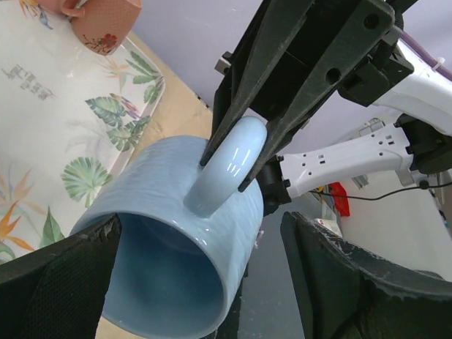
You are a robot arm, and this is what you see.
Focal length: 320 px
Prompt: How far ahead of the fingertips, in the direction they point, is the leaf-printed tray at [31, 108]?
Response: 23.7 cm

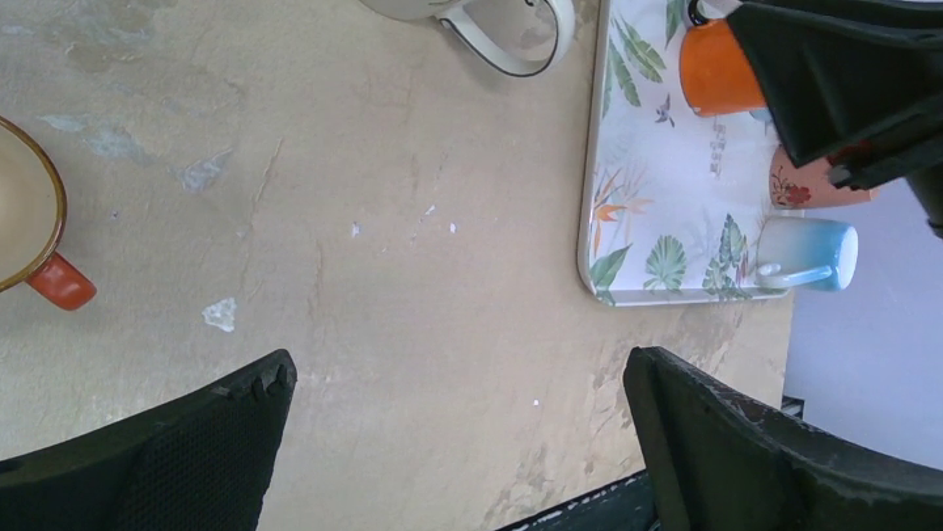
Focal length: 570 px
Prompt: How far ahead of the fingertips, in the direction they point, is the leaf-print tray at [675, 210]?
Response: 32.5 cm

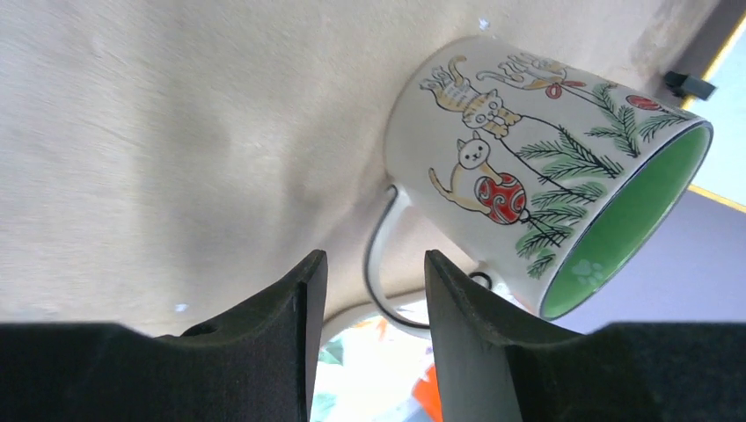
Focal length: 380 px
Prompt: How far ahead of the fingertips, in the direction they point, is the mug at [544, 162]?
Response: 2.3 cm

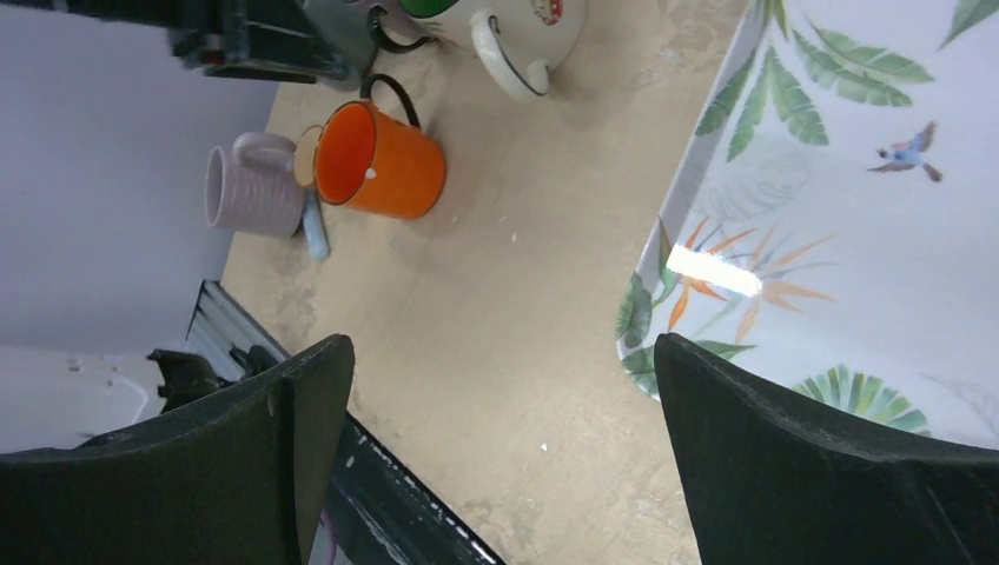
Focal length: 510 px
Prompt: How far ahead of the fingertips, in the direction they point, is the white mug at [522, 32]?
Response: 28.9 cm

